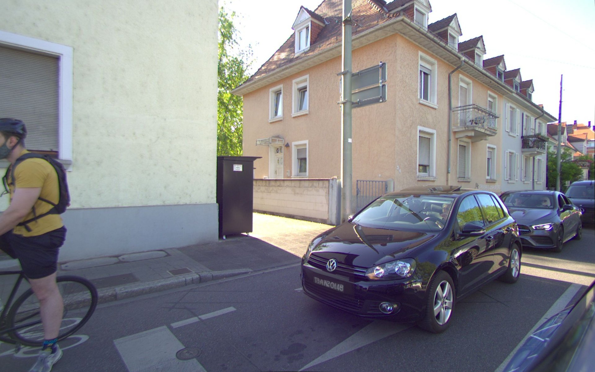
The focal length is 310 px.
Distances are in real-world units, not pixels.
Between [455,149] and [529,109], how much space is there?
13.8 meters

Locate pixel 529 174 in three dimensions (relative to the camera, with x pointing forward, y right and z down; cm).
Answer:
(2500, 1914, -59)

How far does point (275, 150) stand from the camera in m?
18.6

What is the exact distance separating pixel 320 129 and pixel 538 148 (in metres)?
18.4

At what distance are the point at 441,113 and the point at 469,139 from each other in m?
3.68

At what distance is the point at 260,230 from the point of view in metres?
8.61

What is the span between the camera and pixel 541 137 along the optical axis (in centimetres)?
2334

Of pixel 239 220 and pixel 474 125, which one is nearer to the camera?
pixel 239 220

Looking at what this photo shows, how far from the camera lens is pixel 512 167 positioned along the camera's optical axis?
2224 cm

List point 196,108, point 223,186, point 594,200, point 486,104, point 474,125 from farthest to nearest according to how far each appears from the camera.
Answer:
point 486,104 > point 474,125 > point 594,200 > point 223,186 > point 196,108

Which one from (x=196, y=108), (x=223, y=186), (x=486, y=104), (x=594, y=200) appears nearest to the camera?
(x=196, y=108)

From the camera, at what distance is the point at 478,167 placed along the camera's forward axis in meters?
17.5

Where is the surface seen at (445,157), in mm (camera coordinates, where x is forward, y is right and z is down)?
(14817, 7304, -1148)

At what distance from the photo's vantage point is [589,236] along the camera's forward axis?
9.11m

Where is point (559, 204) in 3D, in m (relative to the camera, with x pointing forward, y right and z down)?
(8.52, 7.37, 0.60)

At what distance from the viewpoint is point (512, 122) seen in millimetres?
21202

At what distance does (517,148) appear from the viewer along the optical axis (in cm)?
2237

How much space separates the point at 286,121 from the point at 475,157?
10.8m

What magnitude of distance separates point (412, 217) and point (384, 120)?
7999 mm

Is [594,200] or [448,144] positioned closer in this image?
[594,200]

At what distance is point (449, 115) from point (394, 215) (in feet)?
39.2

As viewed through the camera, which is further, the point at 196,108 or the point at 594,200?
the point at 594,200

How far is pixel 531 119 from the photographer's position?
2491 centimetres
